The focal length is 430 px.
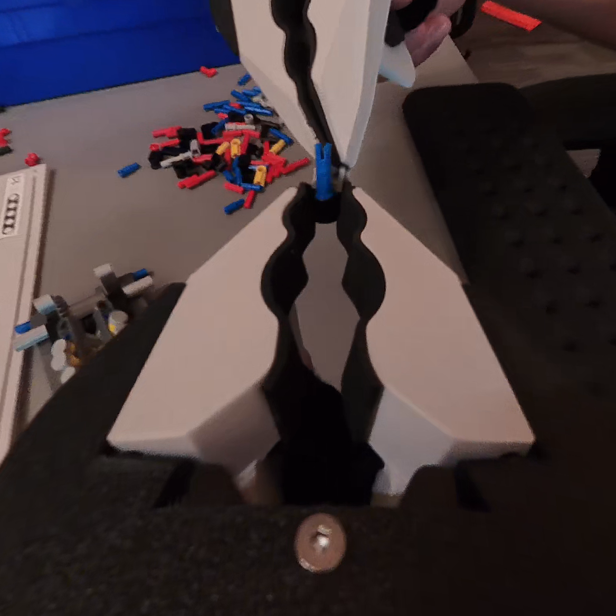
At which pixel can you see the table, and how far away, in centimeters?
(105,206), 29.8 centimeters

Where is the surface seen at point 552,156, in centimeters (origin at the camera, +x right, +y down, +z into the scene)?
(17.1, -10.7, 27.6)

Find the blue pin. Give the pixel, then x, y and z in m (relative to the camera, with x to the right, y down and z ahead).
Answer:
(323, 171), at (0.005, -0.042, 0.124)

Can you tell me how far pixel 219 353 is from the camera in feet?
0.269

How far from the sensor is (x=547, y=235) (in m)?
0.241

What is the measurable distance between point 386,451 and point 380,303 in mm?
30

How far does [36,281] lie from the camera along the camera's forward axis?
0.878ft

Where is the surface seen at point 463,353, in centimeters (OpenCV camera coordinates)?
(2.9, 0.8, 8.0)

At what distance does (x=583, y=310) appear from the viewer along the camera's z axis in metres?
0.214

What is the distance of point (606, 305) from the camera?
0.702 ft

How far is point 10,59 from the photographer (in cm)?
33.4

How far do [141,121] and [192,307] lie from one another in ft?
1.071

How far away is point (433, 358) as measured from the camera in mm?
80

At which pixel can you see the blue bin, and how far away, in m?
(39, 25), 0.316 m

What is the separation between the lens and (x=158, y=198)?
30.0 centimetres

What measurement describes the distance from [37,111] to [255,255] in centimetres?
37.9
